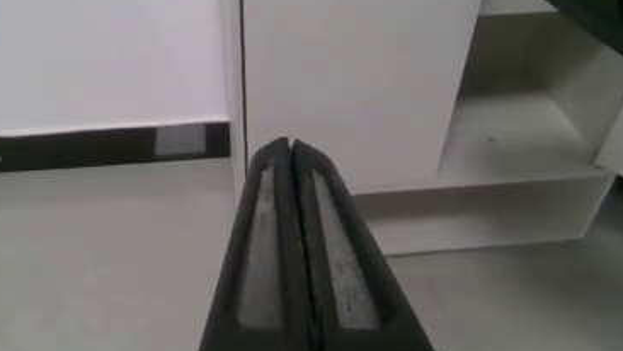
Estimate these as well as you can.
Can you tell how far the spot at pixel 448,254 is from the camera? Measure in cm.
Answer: 72.2
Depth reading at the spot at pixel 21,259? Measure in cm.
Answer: 64.9
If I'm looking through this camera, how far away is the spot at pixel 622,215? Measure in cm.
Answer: 79.2
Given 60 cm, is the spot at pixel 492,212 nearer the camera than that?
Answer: No.
